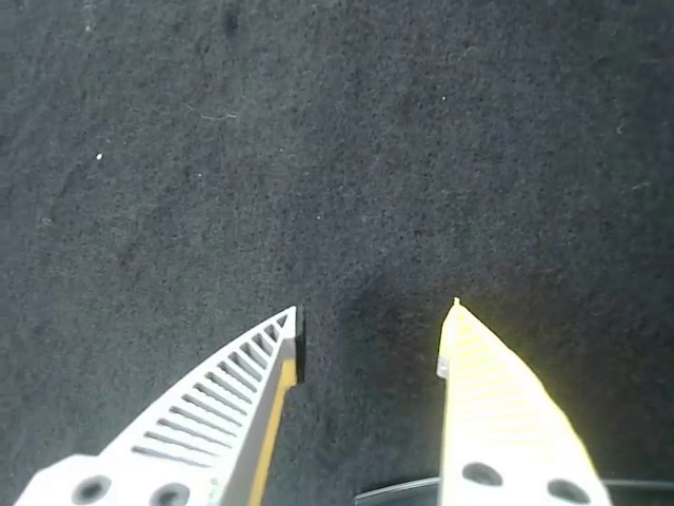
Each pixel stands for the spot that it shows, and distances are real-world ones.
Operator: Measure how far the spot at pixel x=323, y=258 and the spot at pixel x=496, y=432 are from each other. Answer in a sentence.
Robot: The spot at pixel x=323, y=258 and the spot at pixel x=496, y=432 are 7.3 cm apart.
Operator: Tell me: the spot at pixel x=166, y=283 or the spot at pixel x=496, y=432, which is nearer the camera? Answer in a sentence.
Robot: Of the spot at pixel x=166, y=283 and the spot at pixel x=496, y=432, the lower depth value goes to the spot at pixel x=496, y=432.
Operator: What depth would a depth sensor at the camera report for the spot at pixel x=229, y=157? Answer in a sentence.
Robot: The estimated depth of the spot at pixel x=229, y=157 from the camera is 15.2 cm.
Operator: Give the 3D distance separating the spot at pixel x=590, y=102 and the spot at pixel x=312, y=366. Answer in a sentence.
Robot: The estimated distance from the spot at pixel x=312, y=366 to the spot at pixel x=590, y=102 is 10.5 cm.
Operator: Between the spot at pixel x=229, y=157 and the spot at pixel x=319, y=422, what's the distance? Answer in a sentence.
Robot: The 3D distance between the spot at pixel x=229, y=157 and the spot at pixel x=319, y=422 comes to 8.5 cm.
